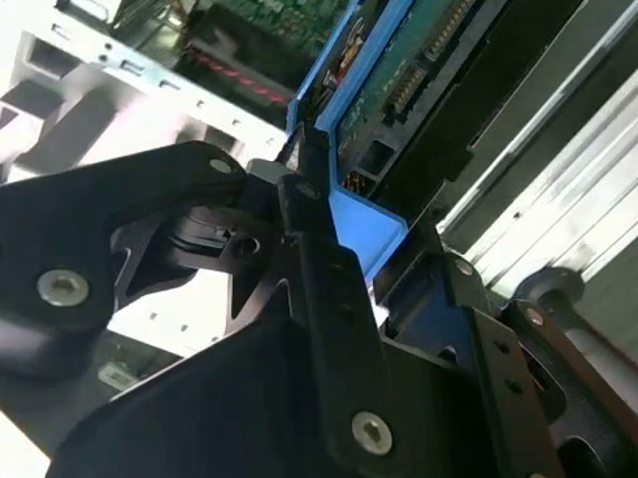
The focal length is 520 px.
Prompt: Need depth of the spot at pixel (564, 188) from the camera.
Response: Maybe 0.532 m.

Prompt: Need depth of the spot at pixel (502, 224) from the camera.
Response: Maybe 0.556 m.

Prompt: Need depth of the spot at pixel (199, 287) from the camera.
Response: Maybe 0.597 m.

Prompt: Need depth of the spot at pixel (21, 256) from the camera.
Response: Maybe 0.069 m.

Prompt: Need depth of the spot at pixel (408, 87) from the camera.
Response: Maybe 0.121 m.

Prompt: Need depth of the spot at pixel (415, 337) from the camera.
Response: Maybe 0.118 m.

